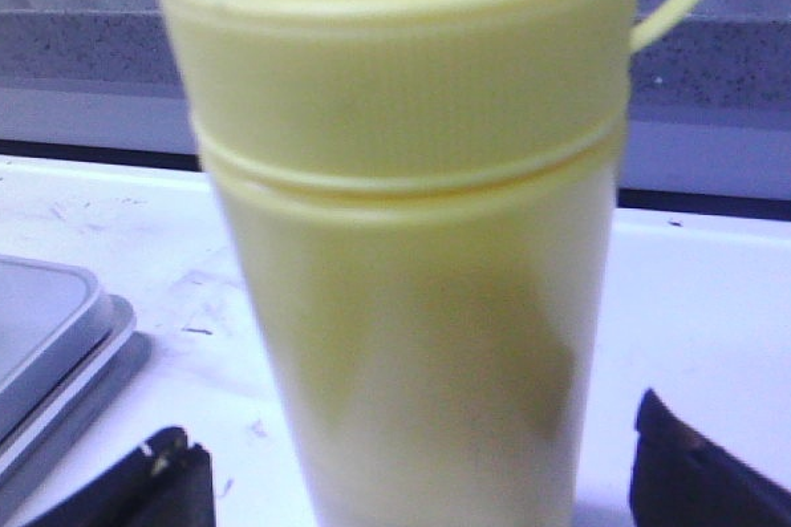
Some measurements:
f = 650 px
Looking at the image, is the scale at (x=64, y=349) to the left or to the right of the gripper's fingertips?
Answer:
Left
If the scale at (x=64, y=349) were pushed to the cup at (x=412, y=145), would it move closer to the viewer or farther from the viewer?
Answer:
Closer
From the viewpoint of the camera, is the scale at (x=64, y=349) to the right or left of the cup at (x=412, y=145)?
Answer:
Left
